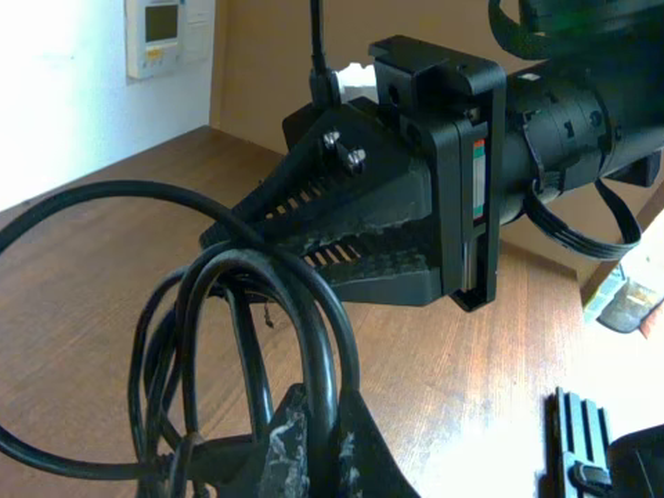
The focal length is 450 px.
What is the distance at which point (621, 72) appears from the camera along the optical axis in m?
0.177

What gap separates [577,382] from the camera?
580mm

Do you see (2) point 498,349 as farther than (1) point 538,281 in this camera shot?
No

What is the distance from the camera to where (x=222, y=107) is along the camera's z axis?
0.973 meters

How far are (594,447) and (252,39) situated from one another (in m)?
0.861

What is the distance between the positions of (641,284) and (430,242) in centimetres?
233.9

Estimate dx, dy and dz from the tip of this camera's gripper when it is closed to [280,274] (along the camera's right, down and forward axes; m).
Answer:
(-0.013, -0.027, 0.024)

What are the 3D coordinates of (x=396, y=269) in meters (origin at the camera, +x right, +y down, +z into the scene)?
(0.023, 0.007, 0.163)

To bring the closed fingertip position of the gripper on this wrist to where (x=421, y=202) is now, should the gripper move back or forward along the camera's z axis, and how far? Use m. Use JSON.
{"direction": "forward", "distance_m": 0.053}

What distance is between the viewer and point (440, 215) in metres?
0.151

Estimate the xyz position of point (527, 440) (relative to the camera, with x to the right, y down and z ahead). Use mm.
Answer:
(215, 211, 490)

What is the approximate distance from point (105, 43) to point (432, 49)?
670mm

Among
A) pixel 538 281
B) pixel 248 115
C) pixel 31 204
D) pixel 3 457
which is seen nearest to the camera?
pixel 3 457

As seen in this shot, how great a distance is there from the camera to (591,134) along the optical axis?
0.175 meters

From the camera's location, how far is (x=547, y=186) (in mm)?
178

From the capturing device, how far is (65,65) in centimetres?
61.1

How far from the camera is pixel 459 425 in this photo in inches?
19.16

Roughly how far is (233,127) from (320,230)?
90.2 cm

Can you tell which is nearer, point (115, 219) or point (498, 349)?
point (498, 349)

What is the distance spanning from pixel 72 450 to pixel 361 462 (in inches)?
16.15

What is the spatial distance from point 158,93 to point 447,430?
28.43 inches

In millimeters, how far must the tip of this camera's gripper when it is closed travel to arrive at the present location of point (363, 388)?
421

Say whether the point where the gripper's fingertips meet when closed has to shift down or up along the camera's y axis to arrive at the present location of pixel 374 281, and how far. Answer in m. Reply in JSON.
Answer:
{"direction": "up", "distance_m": 0.022}

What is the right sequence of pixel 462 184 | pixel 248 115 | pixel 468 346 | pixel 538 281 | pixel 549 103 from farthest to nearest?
1. pixel 248 115
2. pixel 538 281
3. pixel 468 346
4. pixel 549 103
5. pixel 462 184

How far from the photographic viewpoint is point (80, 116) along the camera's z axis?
0.668m

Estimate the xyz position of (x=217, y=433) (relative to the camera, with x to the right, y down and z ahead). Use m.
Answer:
(-0.106, 0.172, 0.416)

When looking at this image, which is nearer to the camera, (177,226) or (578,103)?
(578,103)
